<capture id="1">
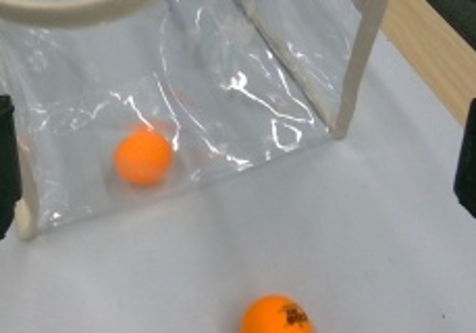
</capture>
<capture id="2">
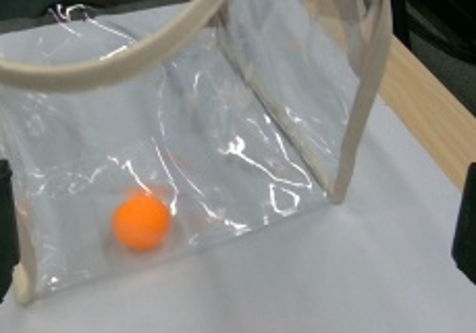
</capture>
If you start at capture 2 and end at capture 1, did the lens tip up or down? Down
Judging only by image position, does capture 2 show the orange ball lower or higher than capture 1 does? Lower
